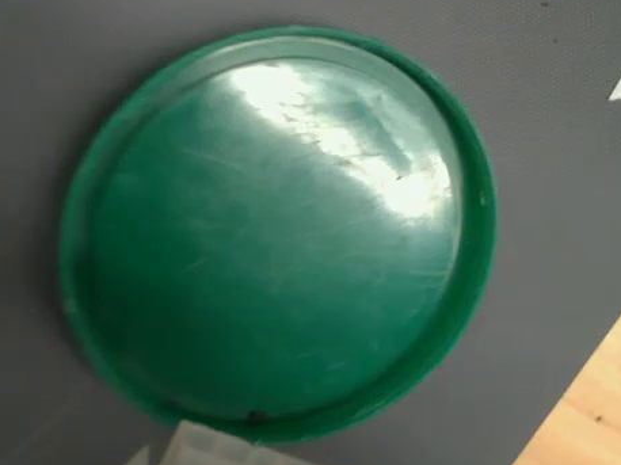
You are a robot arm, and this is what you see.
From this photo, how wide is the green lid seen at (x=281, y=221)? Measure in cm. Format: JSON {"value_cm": 8.9}
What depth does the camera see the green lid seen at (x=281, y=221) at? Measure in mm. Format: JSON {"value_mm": 168}
